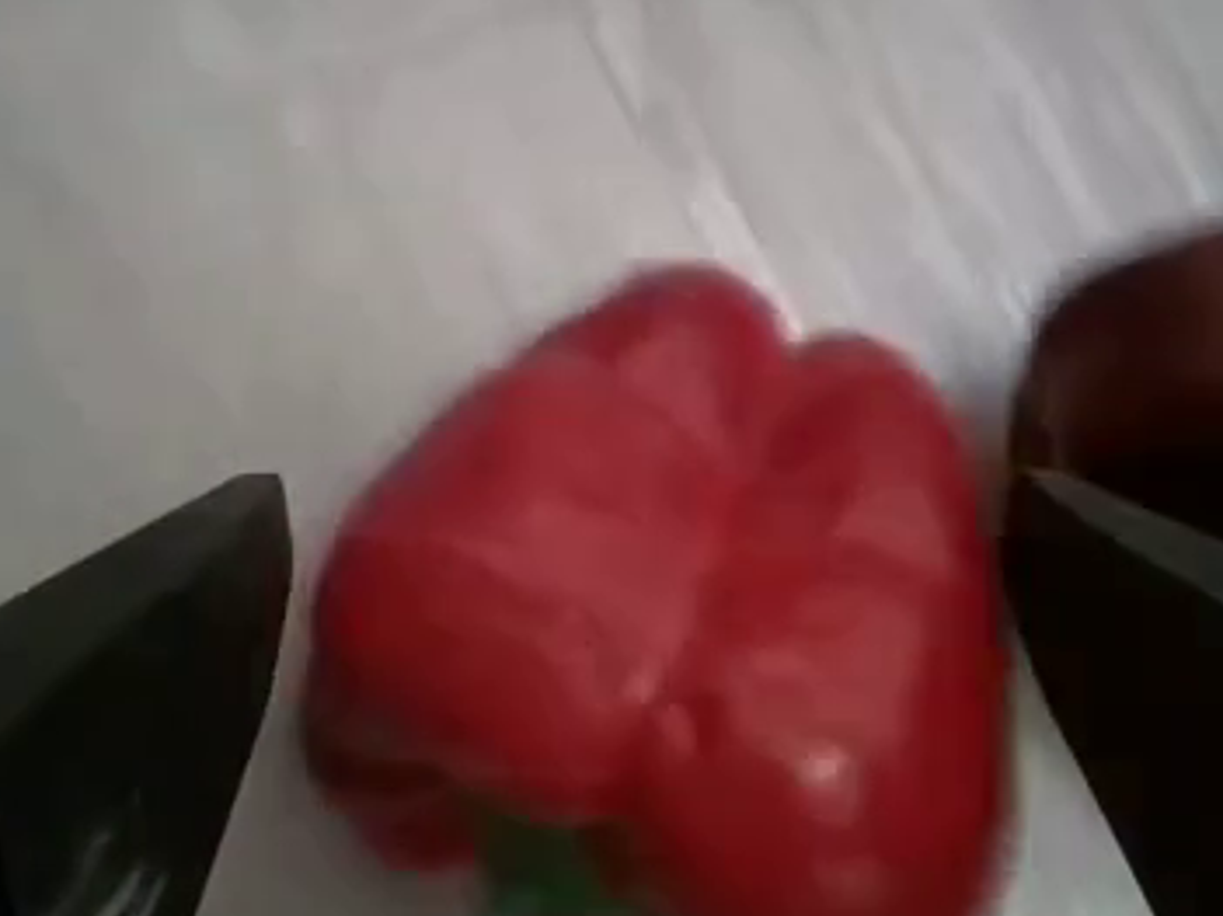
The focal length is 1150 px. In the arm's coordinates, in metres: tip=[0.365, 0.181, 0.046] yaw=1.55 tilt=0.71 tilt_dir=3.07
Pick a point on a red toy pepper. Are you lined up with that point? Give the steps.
Red toy pepper: at (656, 625)
Where the gripper would land if lowered vertically: (648, 526)
Gap right in the image ≈ -0.001 m
Gap up in the image ≈ -0.010 m
Image right, in the arm's axes = (cos(yaw), sin(yaw)) = (cos(1.55), sin(1.55)) = (0.021, 1.000)
Image up, in the arm's axes = (-sin(yaw), cos(yaw)) = (-1.000, 0.021)
Move = gap right × image right + gap up × image up = -0.001 × (0.021, 1.000) + (-0.010) × (-1.000, 0.021) = (0.010, -0.001) m
Goal = tip + move = (0.365, 0.181) + (0.010, -0.001) = (0.375, 0.180) m
Length of the move = √(0.010² + (-0.001)²) = 0.010 m
Lined up (within 0.02 m)? 0.010 < 0.02, so yes
